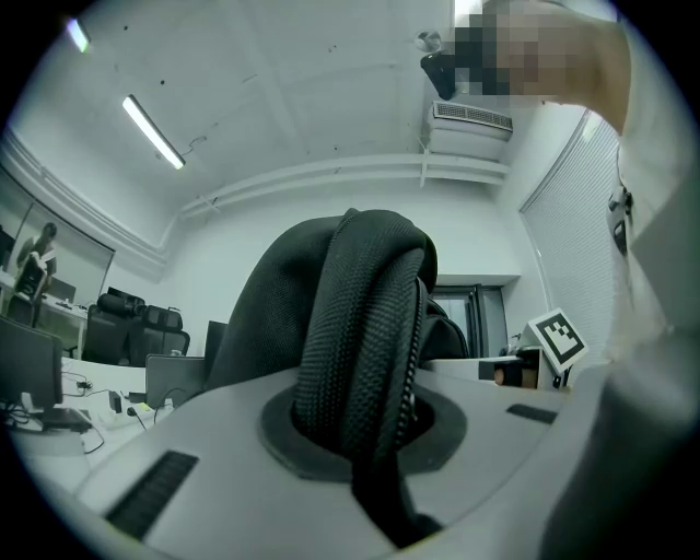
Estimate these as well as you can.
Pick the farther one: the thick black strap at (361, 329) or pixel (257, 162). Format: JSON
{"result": "pixel (257, 162)"}
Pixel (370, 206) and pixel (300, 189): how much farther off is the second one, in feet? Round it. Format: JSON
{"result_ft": 1}
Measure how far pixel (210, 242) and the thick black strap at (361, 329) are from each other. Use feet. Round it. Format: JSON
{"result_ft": 10}
